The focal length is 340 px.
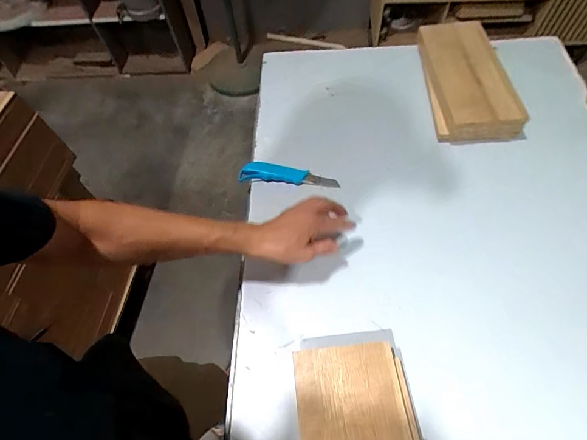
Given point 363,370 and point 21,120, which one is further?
point 21,120

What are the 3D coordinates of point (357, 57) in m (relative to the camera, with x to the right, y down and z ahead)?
(0.147, -0.372, 0.775)

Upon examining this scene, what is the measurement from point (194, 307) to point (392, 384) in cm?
125.2

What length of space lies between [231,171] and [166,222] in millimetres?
1327

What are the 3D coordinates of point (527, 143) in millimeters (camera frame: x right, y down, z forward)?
(458, -149, 663)

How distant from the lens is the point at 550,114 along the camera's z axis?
680mm

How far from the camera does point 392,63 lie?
2.700 feet

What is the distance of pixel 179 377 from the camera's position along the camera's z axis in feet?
2.404

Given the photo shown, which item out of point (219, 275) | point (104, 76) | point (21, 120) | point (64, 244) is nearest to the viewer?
point (64, 244)

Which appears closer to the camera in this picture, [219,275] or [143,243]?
[143,243]

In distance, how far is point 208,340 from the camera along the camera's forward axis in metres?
1.502

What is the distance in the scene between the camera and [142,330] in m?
1.484

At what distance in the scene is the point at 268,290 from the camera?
1.835 ft

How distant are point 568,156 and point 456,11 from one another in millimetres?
1473

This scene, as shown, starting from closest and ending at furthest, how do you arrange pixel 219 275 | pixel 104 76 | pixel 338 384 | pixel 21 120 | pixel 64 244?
pixel 64 244
pixel 338 384
pixel 21 120
pixel 219 275
pixel 104 76

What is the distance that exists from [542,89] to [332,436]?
0.771 m

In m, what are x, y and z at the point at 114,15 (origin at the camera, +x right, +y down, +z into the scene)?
(-1.150, -1.314, 2.179)

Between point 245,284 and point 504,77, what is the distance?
61.7 cm

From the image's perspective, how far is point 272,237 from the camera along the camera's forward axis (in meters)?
0.476

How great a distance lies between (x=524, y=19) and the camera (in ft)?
5.840

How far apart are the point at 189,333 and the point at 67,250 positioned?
4.005 feet

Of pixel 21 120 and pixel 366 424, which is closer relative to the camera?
pixel 366 424

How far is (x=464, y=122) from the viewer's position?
0.615 meters
